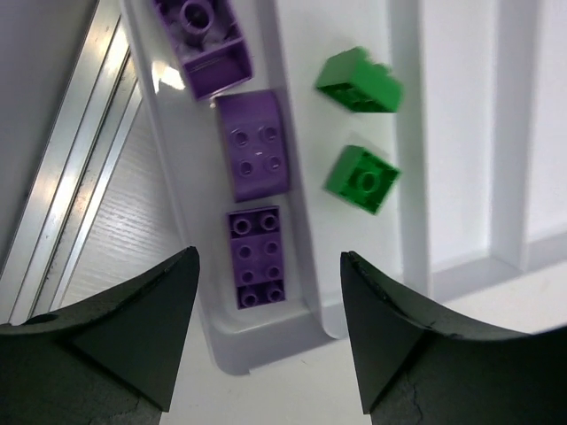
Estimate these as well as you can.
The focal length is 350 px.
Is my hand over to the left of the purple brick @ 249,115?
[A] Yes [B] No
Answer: B
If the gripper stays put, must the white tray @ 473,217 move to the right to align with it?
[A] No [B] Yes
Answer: A
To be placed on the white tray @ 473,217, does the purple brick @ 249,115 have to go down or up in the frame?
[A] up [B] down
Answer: B
